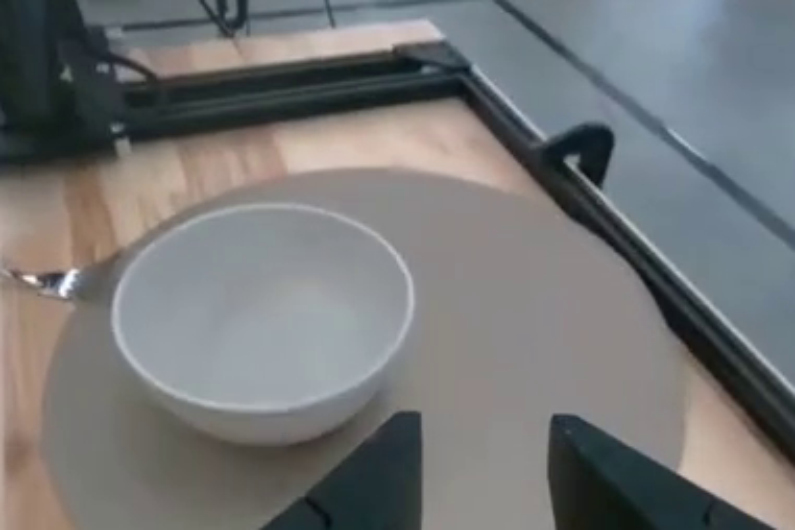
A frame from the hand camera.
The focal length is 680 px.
The distance between the lens and the bowl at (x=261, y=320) is 41.8 cm.
With the gripper as reference, the bowl sits to the left.
